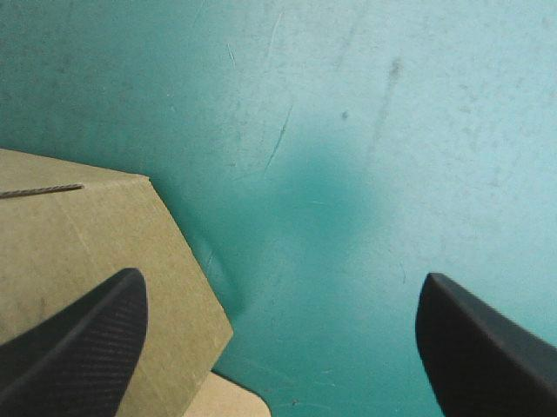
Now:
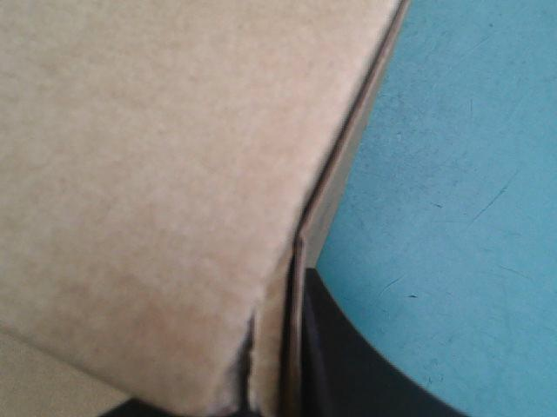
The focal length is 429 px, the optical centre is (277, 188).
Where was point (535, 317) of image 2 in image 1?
[343, 237]
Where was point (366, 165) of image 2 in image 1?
[154, 149]
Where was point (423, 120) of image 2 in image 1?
[190, 84]
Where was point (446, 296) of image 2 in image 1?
[264, 245]
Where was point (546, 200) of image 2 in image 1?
[324, 125]
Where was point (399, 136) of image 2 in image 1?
[173, 109]
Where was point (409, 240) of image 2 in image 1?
[216, 206]
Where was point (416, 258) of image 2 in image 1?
[227, 221]
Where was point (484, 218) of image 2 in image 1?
[274, 163]
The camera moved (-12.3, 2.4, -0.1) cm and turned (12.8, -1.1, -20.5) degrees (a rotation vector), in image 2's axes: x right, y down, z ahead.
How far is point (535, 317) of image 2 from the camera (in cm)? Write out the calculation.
Same point in image 1: (343, 237)
Lens distortion: small
Corrected for the turn = (343, 237) rotated by (-12.8, 1.1, 20.5) degrees = (315, 360)
Parallax in x = 315 − 535 = -220 px
Pixels from centre = 315 − 277 = 38 px
Depth = (focal length × move right − pixels from centre × move ahead) ÷ parallax = (429 × (-12.3) − 38 × (-0.1)) ÷ (-220) = (-5276.7 − (-3.8)) ÷ (-220) = -5272.9 ÷ (-220) = 24.0 cm
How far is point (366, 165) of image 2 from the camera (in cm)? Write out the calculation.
Same point in image 1: (154, 149)
Lens distortion: small
Corrected for the turn = (154, 149) rotated by (-12.8, 1.1, 20.5) degrees = (168, 204)
Parallax in x = 168 − 366 = -198 px
Pixels from centre = 168 − 277 = -109 px
Depth = (focal length × move right − pixels from centre × move ahead) ÷ parallax = (429 × (-12.3) − (-109) × (-0.1)) ÷ (-198) = (-5276.7 − 10.9) ÷ (-198) = -5287.6 ÷ (-198) = 26.7 cm
